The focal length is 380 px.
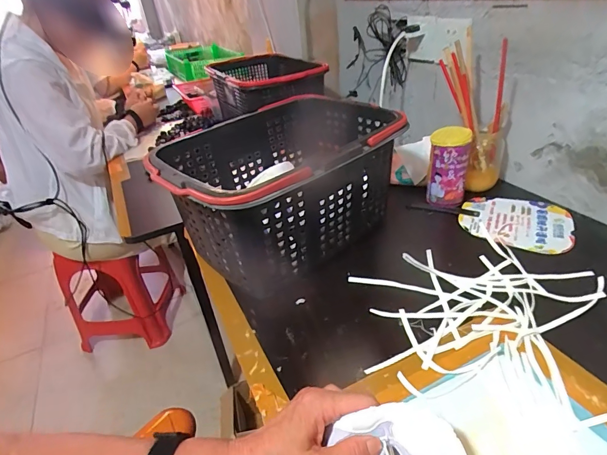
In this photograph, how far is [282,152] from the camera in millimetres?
734

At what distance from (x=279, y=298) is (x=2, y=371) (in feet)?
5.01

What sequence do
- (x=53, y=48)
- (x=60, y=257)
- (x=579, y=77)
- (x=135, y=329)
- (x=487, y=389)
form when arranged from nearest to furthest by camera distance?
(x=487, y=389)
(x=579, y=77)
(x=53, y=48)
(x=60, y=257)
(x=135, y=329)

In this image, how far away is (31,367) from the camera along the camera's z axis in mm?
1494

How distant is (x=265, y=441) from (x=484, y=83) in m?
0.73

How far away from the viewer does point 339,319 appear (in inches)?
19.65

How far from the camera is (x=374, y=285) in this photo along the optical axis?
0.54 meters

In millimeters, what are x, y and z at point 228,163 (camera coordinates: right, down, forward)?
(-134, -114, 687)

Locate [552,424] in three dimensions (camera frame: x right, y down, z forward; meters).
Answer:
(0.229, 0.181, 0.355)

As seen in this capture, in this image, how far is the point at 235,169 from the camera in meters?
0.70

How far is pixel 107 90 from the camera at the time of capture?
6.387 feet

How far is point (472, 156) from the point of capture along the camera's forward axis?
0.71 m

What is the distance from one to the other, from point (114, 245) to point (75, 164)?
0.896 ft

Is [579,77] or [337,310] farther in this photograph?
[579,77]

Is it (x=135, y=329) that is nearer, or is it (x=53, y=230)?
(x=53, y=230)

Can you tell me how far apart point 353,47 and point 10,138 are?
3.262 feet

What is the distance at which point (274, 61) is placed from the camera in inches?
46.55

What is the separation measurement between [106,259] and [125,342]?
1.383ft

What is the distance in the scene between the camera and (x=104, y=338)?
1486mm

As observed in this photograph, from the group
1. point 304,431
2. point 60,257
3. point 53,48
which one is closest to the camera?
point 304,431

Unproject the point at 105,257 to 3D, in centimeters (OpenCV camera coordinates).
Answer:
(-63.4, 9.5, 123.2)

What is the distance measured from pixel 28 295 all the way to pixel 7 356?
551 millimetres

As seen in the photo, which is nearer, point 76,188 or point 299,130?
point 299,130
